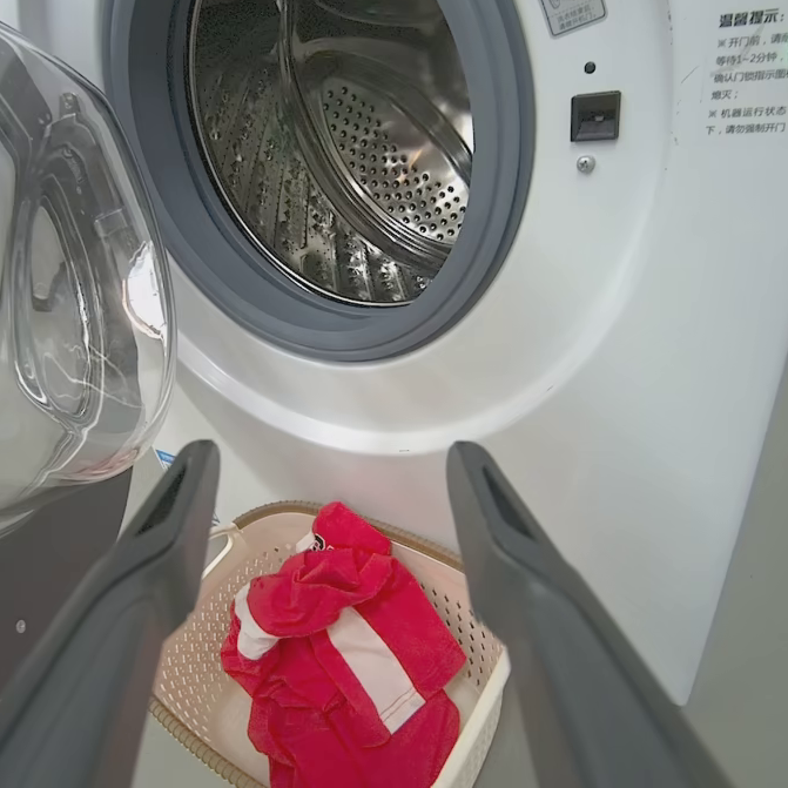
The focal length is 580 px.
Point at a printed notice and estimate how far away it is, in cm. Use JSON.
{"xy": [751, 91], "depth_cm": 23.5}
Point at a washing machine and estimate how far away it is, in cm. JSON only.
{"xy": [469, 275], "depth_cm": 37.4}
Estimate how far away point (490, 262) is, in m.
0.363
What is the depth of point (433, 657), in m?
0.504
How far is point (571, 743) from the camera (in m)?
0.059
